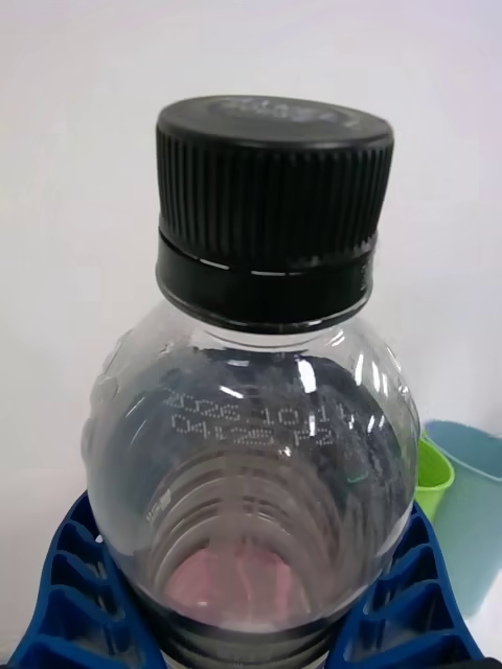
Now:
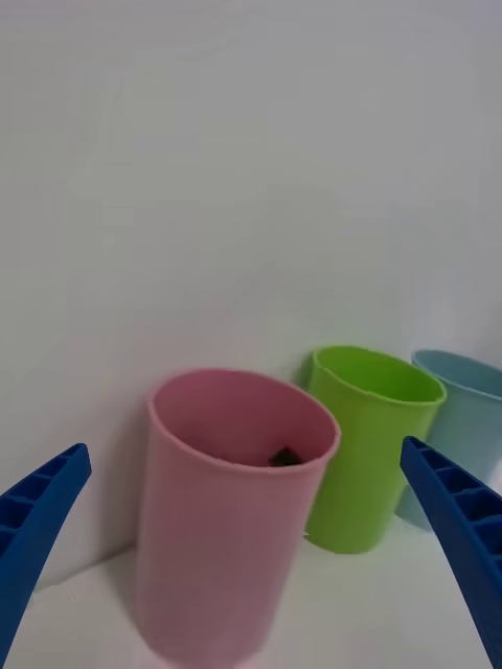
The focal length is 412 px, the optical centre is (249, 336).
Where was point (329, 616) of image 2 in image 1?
out of view
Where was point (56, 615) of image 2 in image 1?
out of view
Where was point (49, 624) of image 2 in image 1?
out of view
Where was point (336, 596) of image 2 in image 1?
out of view
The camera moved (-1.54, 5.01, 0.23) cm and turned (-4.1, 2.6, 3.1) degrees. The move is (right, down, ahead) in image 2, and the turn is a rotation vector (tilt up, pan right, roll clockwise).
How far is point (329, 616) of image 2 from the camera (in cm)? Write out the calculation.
Match in image 1: out of view, so can't triangulate
Depth ≈ 43.1 cm
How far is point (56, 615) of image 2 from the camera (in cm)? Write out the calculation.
Match in image 1: out of view, so can't triangulate
Depth ≈ 38.0 cm
